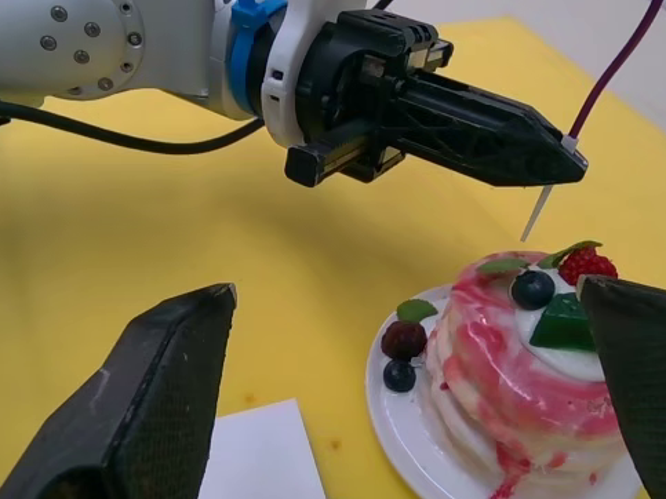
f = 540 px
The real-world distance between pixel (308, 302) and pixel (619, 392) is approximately 0.196 m.
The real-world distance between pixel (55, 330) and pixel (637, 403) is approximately 0.240 m.
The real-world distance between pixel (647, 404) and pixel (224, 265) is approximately 0.230 m.
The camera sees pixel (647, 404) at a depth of 0.078 m.
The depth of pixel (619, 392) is 0.087 m.
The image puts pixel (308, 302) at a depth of 0.273 m.
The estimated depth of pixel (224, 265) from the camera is 0.283 m.
